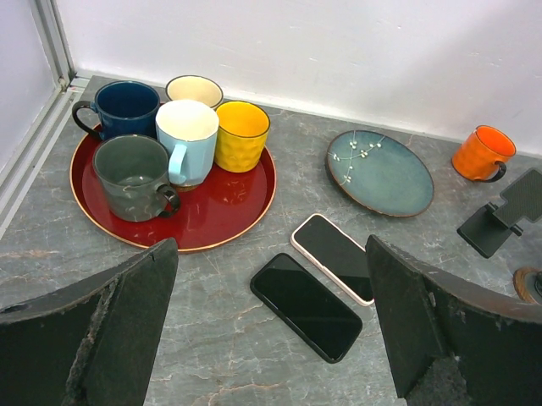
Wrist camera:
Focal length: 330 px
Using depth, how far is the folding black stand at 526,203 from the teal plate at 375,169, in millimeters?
248
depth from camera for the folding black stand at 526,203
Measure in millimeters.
533
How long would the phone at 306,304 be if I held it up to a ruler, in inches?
5.9
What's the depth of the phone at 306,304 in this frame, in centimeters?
43.6
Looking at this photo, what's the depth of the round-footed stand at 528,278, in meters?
0.558
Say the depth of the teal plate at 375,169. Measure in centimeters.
63.6
